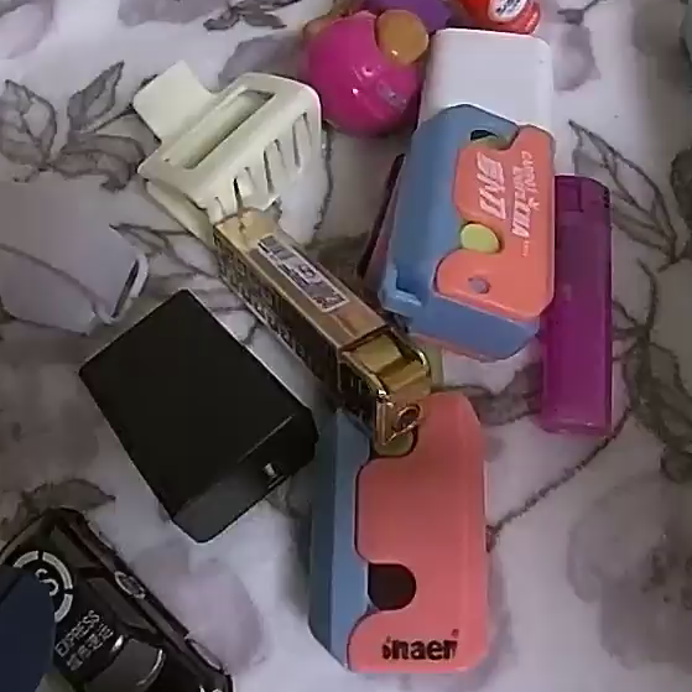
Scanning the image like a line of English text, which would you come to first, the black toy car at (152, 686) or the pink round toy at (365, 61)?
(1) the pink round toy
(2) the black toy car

(2) the black toy car

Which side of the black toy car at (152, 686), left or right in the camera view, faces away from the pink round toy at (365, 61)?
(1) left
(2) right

(1) left

